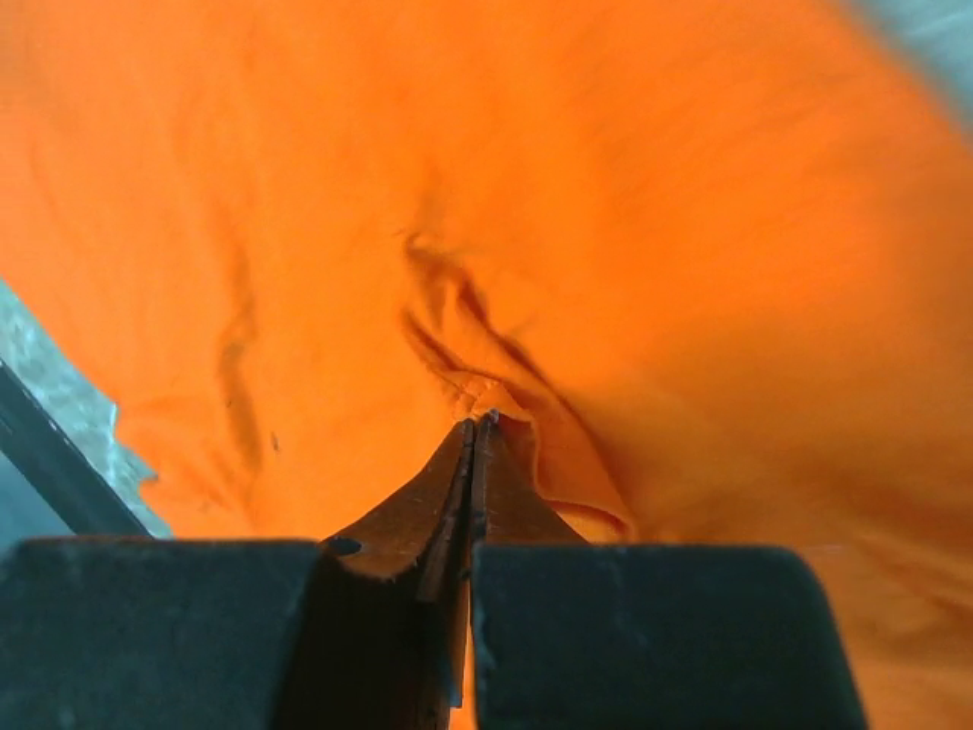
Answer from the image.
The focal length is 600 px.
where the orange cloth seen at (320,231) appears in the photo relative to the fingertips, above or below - above
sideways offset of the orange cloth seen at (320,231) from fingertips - 4.7 cm to the left
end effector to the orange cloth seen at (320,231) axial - 5.9 cm
